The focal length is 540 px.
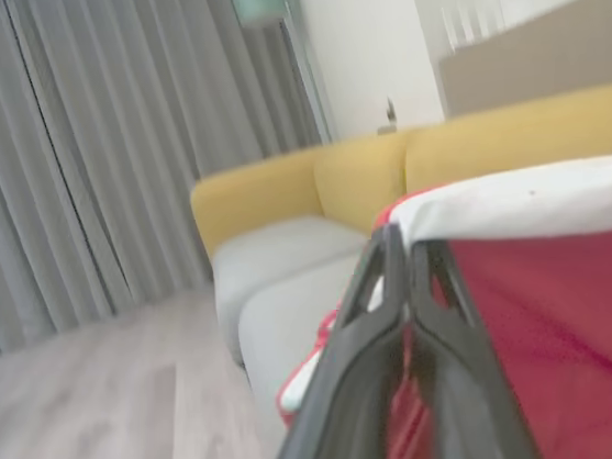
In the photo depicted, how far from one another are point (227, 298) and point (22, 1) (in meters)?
2.598

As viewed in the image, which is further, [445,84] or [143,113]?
[143,113]

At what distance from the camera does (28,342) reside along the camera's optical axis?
11.678ft

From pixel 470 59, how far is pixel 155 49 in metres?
2.481

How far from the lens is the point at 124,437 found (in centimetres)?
182.2

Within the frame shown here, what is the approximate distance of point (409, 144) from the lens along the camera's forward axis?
5.460ft

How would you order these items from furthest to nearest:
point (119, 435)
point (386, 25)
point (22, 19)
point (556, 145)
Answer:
1. point (22, 19)
2. point (386, 25)
3. point (119, 435)
4. point (556, 145)

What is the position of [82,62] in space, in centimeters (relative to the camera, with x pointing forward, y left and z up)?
(348.4, 133.9, 102.8)

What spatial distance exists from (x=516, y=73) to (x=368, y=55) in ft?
3.687

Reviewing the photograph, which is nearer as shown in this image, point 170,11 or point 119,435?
point 119,435

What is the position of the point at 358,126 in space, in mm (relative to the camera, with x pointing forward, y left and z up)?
(2897, -287, 561)

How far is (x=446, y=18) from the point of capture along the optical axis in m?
1.862

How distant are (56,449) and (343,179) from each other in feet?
4.518

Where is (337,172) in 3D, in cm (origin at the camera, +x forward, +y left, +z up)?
(233.0, -14.1, 24.7)

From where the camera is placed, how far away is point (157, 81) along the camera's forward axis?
3.581 meters

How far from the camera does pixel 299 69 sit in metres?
3.758

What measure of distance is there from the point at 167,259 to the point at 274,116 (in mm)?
1176

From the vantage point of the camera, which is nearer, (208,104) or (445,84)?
(445,84)

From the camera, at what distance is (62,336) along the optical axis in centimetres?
350.4

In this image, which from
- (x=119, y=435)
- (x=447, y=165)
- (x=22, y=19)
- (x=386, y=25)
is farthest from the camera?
(x=22, y=19)

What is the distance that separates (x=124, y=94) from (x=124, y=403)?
212.0 cm

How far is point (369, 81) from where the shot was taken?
2554mm

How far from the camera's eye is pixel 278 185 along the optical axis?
294.1 cm
